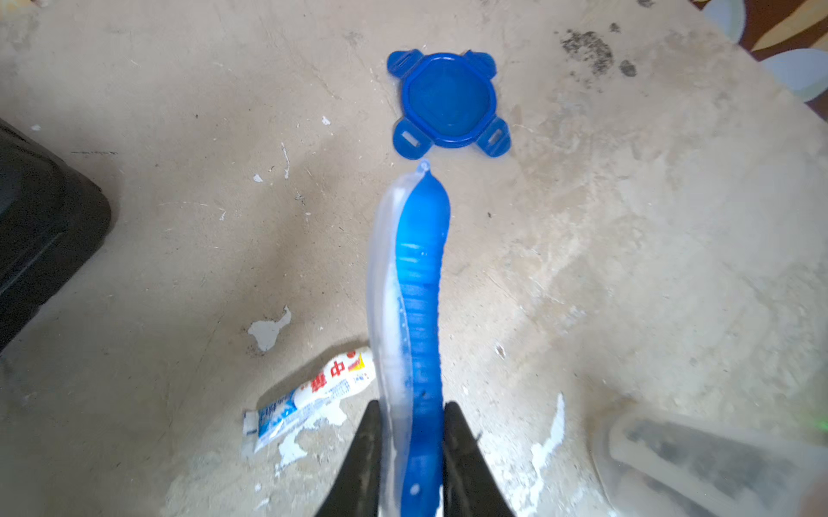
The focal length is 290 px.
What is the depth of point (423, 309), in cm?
8.7
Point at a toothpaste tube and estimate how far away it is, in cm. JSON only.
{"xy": [346, 375], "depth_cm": 19.6}
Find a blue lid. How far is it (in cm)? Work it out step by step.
Pixel: (450, 99)
Edges: (445, 53), (452, 147)
Span in the image = sqrt((452 - 445)^2 + (147 - 53)^2) = 94 px
Real span: about 8.8 cm
Distance from the camera = focal length * real span / span in the image = 290 * 8.8 / 94 = 27.1 cm
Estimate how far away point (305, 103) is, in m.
0.247
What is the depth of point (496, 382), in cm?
21.4
